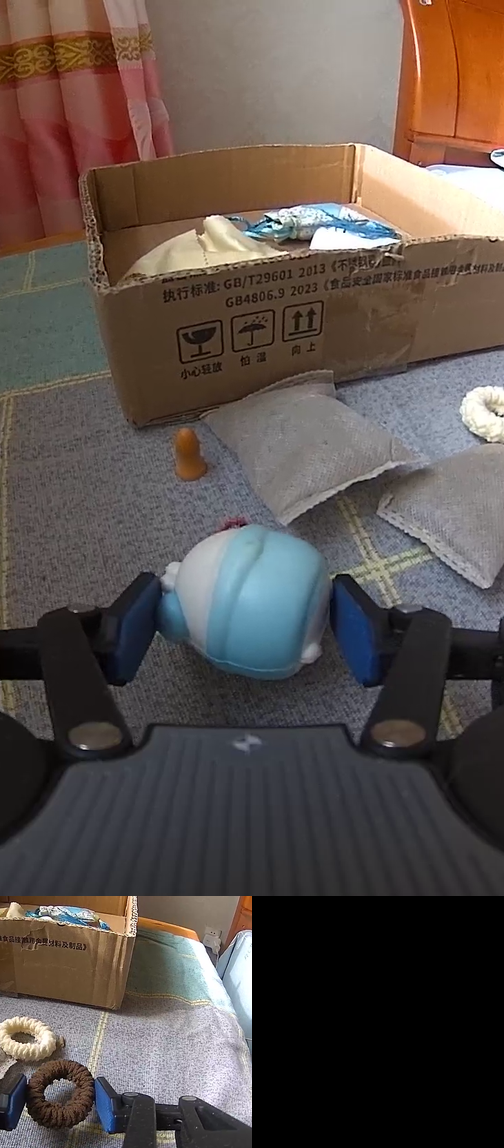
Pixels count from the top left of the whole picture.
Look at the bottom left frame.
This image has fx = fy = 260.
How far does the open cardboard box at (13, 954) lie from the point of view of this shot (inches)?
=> About 8.0 inches.
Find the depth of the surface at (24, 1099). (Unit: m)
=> Estimated at 0.117 metres.
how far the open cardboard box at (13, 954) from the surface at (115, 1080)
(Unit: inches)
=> It's about 5.2 inches.
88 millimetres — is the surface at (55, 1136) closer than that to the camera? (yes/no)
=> no
